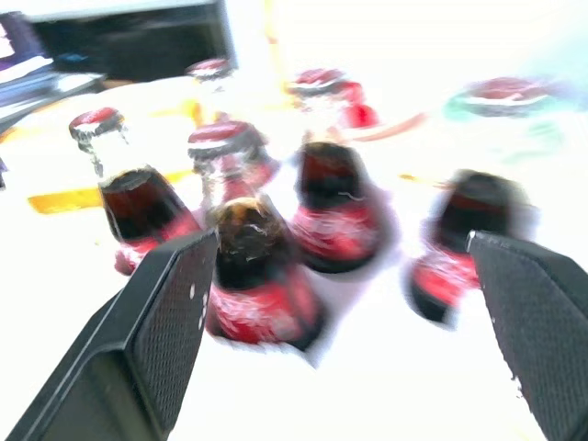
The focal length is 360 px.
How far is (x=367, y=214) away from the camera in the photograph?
0.264 m

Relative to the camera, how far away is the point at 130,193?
0.755 ft

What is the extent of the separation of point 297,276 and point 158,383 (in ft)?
0.493

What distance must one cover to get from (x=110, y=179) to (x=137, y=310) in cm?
19.0

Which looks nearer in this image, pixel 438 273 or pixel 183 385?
pixel 183 385

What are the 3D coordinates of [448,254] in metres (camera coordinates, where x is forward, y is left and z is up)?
(0.197, -0.087, -0.019)

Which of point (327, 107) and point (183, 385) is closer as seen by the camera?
point (183, 385)

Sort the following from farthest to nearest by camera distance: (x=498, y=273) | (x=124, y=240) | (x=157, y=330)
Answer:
(x=124, y=240) > (x=498, y=273) > (x=157, y=330)

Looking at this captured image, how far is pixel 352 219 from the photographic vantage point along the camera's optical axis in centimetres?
25.5

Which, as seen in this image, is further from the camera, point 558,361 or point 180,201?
point 180,201

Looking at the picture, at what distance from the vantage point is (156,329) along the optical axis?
64mm

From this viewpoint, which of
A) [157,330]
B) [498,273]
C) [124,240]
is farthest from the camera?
[124,240]

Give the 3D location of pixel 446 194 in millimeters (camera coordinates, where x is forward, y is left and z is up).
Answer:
(196, -86, 14)

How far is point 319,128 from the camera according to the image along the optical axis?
231mm

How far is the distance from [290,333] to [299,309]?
0.048 feet

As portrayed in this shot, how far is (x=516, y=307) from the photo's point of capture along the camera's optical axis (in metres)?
0.081

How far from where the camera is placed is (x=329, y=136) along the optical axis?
236 mm

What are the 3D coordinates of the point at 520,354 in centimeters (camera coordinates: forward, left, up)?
(7.9, -5.1, -2.9)

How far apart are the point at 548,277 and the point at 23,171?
53.8 centimetres

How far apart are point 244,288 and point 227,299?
1.2 centimetres

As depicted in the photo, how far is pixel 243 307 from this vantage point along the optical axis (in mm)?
192

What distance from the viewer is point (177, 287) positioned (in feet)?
0.240

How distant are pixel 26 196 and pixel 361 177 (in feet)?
1.439
